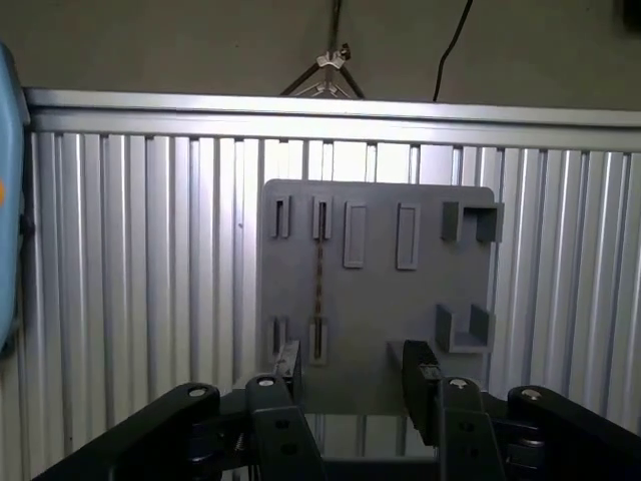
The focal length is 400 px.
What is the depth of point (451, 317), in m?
0.33
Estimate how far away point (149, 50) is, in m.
1.06
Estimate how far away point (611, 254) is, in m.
0.37
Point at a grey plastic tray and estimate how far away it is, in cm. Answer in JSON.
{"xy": [406, 248], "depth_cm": 34.9}
